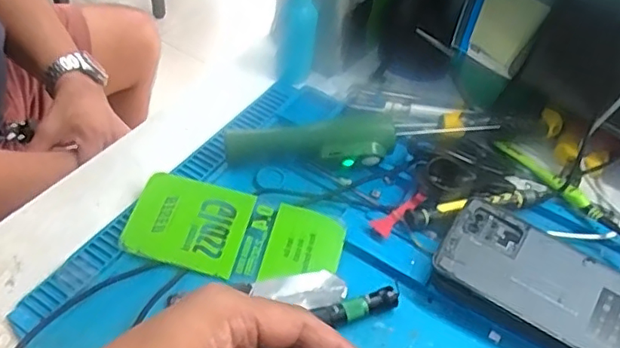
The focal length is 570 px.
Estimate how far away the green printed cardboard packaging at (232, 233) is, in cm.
41.5
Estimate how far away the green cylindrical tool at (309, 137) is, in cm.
46.3
